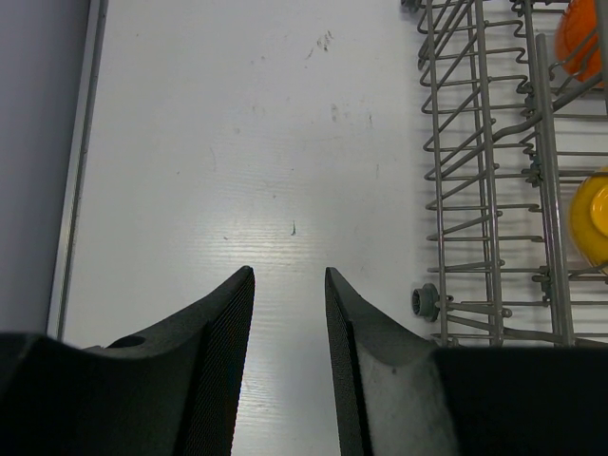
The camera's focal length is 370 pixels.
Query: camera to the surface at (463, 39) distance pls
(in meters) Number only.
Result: 0.413
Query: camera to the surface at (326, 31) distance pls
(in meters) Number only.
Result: 0.418
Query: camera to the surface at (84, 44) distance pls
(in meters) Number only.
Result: 0.424
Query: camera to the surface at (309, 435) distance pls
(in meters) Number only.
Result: 0.350
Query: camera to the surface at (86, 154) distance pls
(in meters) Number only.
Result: 0.395
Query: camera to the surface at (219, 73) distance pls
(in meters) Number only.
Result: 0.409
